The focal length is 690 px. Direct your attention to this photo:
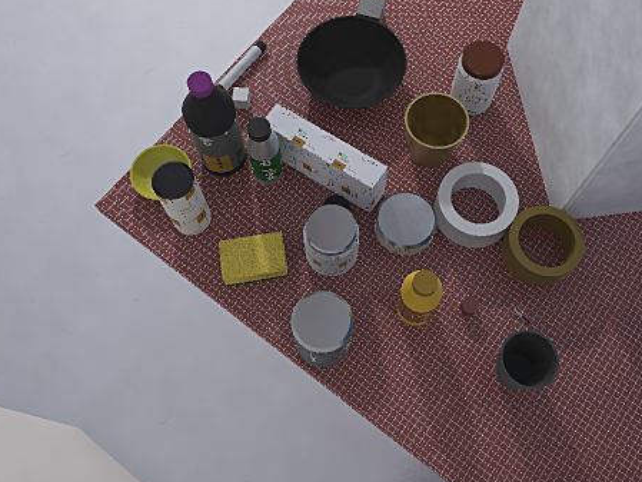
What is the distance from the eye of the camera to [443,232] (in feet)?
3.163

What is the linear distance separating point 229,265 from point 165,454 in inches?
28.38

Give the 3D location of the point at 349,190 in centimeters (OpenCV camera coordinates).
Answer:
(4.0, -7.0, 95.6)

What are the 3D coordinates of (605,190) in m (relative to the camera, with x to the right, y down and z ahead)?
(0.369, -0.065, 0.881)

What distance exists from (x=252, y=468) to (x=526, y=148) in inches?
34.74

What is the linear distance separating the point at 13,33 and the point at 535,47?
147.3 cm

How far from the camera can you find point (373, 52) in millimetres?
1061

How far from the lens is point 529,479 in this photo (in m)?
0.858

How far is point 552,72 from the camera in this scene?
2.954 feet

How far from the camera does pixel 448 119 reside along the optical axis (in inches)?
38.62

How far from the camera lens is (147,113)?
1.764 m

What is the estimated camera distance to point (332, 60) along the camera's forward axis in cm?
106.5

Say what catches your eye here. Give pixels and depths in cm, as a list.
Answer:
- jar [478,76]: 93.6 cm
- bowl [351,62]: 106.5 cm
- cup [435,128]: 101.1 cm
- marker [242,65]: 105.3 cm

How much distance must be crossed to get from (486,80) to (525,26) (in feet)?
0.377

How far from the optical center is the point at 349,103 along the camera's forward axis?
1.032 meters
